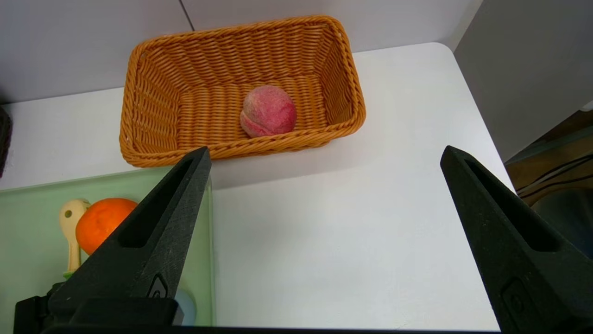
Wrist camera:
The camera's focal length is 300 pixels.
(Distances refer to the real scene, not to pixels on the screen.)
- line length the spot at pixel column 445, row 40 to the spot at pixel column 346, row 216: 36.1 cm
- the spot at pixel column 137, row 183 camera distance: 42.6 cm
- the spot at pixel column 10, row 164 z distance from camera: 45.4 cm
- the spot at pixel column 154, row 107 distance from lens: 41.5 cm
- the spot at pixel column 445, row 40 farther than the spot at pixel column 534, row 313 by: 44.5 cm
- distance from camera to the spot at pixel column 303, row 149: 43.7 cm
